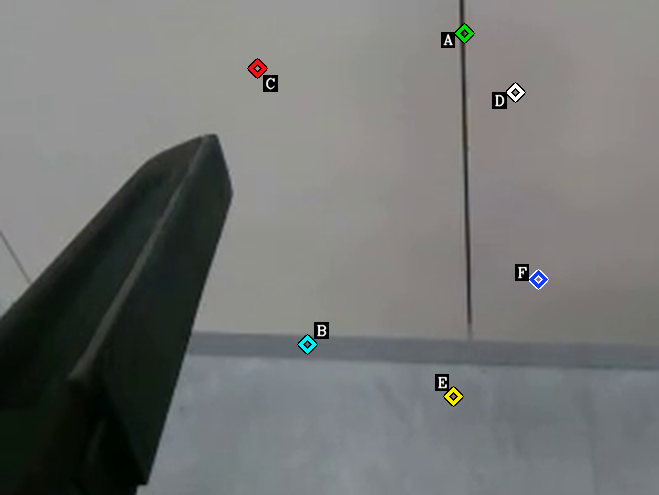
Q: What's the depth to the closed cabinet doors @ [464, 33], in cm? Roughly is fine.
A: Depth: 52 centimeters.
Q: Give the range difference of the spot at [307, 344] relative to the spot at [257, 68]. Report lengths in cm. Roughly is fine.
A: Just about 31 centimeters.
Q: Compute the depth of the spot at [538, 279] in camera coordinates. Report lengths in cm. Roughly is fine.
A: I'd say 67 centimeters.
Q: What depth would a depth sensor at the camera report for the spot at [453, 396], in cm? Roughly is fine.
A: Depth: 82 centimeters.
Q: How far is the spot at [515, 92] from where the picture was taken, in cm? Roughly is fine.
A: Maybe 54 centimeters.
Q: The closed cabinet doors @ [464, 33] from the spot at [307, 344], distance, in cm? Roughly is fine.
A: Approximately 44 centimeters.
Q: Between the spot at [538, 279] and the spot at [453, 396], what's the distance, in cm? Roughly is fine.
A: Somewhere around 20 centimeters.
